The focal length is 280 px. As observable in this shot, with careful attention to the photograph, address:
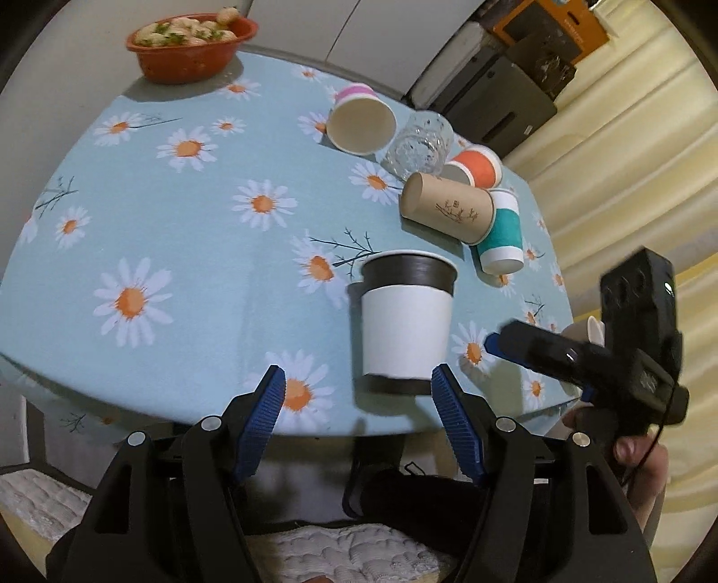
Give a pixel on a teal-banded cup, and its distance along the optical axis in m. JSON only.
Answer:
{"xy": [502, 233], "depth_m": 0.281}

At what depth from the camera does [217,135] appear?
0.711 ft

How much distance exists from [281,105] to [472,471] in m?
0.38

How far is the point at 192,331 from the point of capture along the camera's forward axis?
15.9 cm

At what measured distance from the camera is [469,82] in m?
0.87

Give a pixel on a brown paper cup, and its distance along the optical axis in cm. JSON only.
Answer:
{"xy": [446, 208], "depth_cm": 25.3}

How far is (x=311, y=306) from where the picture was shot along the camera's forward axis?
0.20 metres

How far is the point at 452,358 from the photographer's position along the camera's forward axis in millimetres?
249

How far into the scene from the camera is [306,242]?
0.22m

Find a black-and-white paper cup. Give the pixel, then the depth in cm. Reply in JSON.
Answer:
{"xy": [407, 320], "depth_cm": 16.8}

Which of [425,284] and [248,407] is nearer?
[248,407]

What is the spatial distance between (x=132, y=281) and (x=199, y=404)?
3.88 inches

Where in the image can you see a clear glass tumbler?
[419,145]

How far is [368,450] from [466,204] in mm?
530

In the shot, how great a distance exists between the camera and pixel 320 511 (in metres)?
0.49

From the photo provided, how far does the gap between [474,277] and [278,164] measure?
24.8 cm

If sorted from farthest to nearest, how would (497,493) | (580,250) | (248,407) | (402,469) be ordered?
1. (580,250)
2. (402,469)
3. (248,407)
4. (497,493)

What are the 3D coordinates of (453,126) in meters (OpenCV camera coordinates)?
(0.421, -0.782, 1.015)

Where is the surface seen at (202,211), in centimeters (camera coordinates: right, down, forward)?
(-12.6, -7.2, 18.8)

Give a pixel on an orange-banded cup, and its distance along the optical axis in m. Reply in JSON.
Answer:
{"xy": [477, 168], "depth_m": 0.304}

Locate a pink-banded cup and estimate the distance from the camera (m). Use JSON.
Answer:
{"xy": [359, 121], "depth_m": 0.250}

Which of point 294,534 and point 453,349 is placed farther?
point 294,534

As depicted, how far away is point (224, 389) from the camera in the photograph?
0.16 metres
